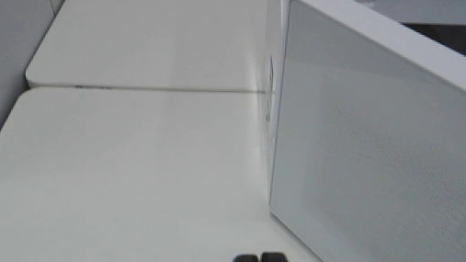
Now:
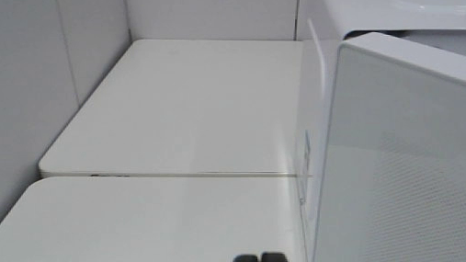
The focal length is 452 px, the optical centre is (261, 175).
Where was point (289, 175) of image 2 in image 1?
[258, 91]
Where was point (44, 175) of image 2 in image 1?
[31, 85]
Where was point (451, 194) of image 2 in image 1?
[369, 127]
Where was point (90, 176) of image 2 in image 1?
[75, 87]
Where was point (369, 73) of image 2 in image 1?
[315, 27]
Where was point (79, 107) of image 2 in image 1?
[55, 14]
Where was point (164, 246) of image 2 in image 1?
[147, 155]
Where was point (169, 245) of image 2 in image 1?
[152, 154]
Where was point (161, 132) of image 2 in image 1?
[138, 45]
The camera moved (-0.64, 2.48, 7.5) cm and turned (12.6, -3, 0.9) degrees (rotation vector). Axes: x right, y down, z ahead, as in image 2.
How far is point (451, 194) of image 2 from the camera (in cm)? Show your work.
Match in image 1: (369, 127)
Lens distortion: small
With the camera's turn undone = (369, 127) rotated by (-12.6, 3, -0.9) degrees = (395, 225)
Disparity in x = 395 - 451 = -56 px
Pixels from centre = 395 - 261 = 134 px
Depth = (focal length * move right - pixels from centre * move ahead) / disparity = (452 * (-0.64) - 134 * 7.5) / (-56) = (-289.28 - 1005) / (-56) = -1294.28 / (-56) = 23.1 cm
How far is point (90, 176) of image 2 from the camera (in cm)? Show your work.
Match in image 1: (75, 87)
Lens distortion: small
With the camera's turn undone = (75, 87) rotated by (-12.6, 3, -0.9) degrees = (105, 191)
Disparity in x = 105 - 90 = 15 px
Pixels from centre = 105 - 261 = -156 px
Depth = (focal length * move right - pixels from centre * move ahead) / disparity = (452 * (-0.64) - (-156) * 7.5) / 15 = (-289.28 - (-1170)) / 15 = 880.72 / 15 = 58.7 cm
